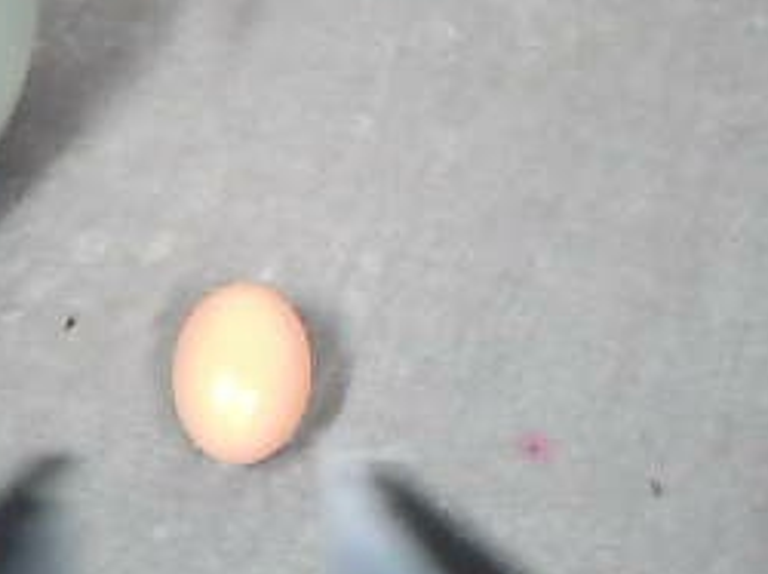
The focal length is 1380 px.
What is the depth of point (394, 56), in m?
0.52
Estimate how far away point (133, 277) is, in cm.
47.5
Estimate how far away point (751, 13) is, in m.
0.51
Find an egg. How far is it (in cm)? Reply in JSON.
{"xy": [241, 379], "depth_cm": 40.6}
